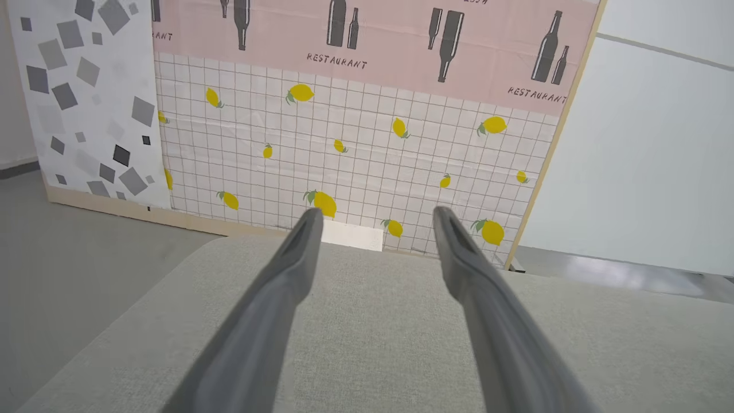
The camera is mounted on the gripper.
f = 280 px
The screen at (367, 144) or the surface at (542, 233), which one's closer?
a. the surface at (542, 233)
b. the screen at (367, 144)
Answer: b.
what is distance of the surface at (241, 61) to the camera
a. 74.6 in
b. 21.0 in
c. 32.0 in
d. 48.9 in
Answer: c.
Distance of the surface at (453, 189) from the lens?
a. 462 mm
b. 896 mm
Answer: b.
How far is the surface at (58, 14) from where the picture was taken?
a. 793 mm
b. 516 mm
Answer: a.
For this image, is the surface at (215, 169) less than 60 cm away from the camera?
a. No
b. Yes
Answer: a.
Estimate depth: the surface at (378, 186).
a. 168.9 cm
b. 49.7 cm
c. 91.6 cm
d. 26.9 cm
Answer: c.
